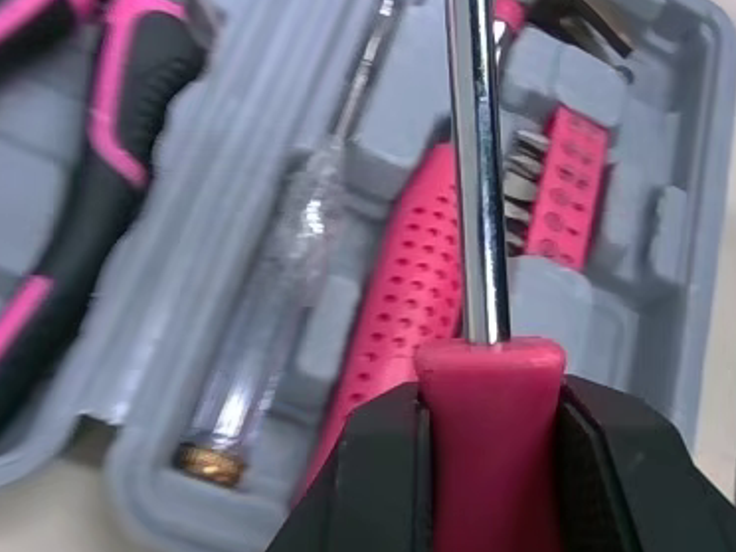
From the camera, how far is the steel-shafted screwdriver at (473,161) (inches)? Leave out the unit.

3.6

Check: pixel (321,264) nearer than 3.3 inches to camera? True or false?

false

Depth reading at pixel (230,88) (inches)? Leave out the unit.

7.0

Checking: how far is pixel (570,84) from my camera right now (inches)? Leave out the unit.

8.3

